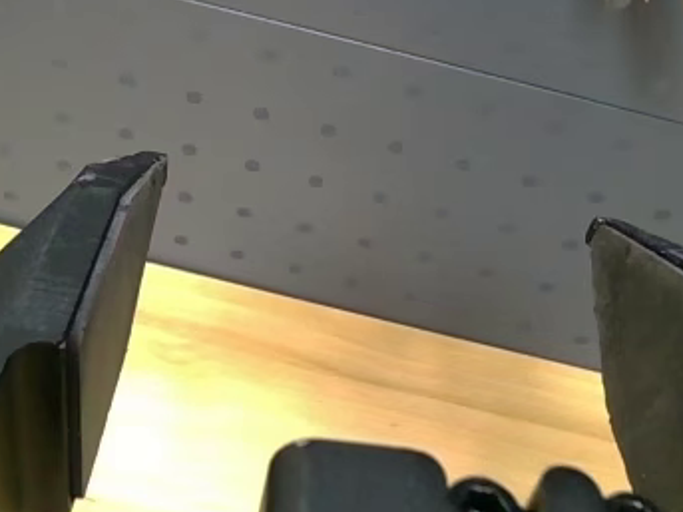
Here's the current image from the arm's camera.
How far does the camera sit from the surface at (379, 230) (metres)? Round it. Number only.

0.29

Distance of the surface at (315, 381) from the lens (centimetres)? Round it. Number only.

30

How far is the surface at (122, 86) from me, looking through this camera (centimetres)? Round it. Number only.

26

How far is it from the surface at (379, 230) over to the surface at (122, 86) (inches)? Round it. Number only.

4

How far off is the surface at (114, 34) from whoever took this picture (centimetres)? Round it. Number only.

25

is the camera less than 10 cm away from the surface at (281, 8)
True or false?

False

